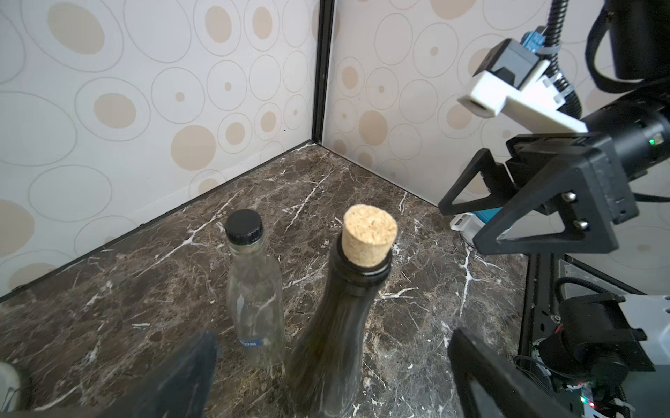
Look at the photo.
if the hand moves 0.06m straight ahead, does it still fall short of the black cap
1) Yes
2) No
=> 1)
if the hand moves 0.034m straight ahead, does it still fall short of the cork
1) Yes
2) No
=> 2)
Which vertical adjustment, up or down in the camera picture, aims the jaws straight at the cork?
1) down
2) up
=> 2)
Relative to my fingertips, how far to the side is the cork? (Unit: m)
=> 0.015m to the right
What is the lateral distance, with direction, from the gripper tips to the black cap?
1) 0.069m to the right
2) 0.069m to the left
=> 2)
